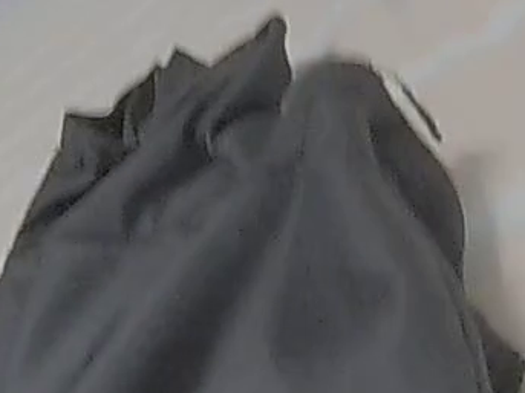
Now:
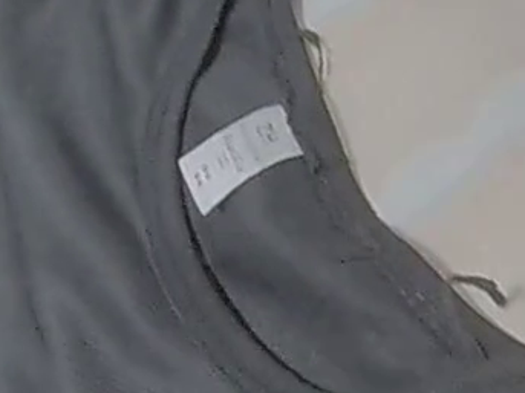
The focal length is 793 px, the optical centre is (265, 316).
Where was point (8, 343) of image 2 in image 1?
out of view
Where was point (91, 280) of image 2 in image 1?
out of view
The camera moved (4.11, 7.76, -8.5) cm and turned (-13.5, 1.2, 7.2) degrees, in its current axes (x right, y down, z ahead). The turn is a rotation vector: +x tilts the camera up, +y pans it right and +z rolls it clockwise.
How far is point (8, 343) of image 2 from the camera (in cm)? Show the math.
In image 1: out of view, so can't triangulate
Depth ~ 24.2 cm
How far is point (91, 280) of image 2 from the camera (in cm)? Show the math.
In image 1: out of view, so can't triangulate
Depth ~ 22.3 cm
